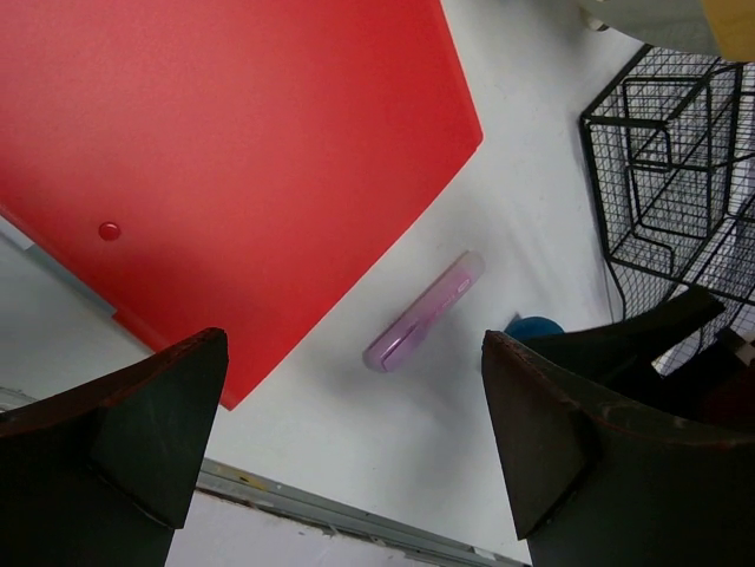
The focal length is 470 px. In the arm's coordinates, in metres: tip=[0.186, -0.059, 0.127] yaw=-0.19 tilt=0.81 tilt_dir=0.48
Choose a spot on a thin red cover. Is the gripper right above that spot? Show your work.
Thin red cover: pixel (261, 142)
Going straight down, the gripper lands at: (221, 253)
Offset right in the picture ≈ 0.027 m
Offset up in the picture ≈ 0.049 m
Picture right, in the arm's axes = (cos(yaw), sin(yaw)) = (cos(-0.19), sin(-0.19)) = (0.982, -0.189)
Picture up, in the arm's axes = (-sin(yaw), cos(yaw)) = (0.189, 0.982)
Move = offset right × picture right + offset up × picture up = 0.027 × (0.982, -0.189) + 0.049 × (0.189, 0.982) = (0.036, 0.043) m
New position = tip + move = (0.186, -0.059) + (0.036, 0.043) = (0.222, -0.016) m
Distance to move = √(0.036² + 0.043²) = 0.056 m
Lined up (within 0.02 m)? 0.056 ≥ 0.02, so no
